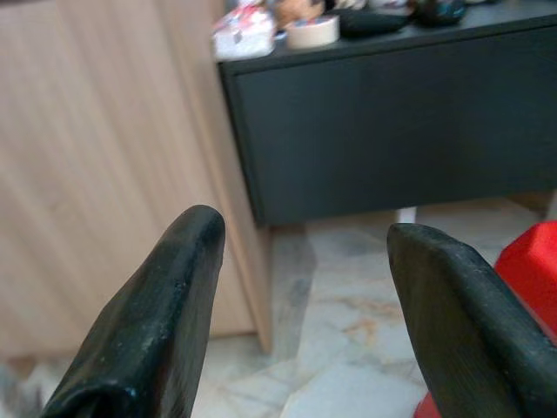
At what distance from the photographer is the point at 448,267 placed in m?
0.072

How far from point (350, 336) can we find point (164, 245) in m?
0.785

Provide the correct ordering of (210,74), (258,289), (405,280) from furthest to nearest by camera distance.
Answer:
(258,289), (210,74), (405,280)

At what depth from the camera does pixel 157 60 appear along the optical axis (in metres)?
0.425

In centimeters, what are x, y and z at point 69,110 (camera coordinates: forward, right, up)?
(45.8, -27.7, 12.5)

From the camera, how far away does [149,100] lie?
1.487ft

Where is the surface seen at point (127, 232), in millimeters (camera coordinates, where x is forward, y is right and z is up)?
(576, -252, -42)

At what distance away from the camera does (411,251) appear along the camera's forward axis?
8.8 cm

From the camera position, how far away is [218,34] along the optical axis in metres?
0.575

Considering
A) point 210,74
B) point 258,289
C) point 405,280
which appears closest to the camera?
point 405,280

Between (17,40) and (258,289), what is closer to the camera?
(17,40)

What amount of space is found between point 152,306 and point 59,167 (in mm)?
542

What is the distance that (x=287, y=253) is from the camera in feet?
3.408

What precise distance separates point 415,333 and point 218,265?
0.179ft

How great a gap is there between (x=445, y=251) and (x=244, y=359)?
784 mm

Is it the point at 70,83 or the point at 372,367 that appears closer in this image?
the point at 70,83

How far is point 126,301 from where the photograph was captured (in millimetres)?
61

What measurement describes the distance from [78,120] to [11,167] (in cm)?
13.7

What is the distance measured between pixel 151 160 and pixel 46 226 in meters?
0.227

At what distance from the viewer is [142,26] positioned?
40.4 cm

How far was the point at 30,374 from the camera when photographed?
0.821 meters

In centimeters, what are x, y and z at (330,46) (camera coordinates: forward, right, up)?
(59.6, 8.0, 26.8)

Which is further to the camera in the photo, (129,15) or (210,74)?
(210,74)
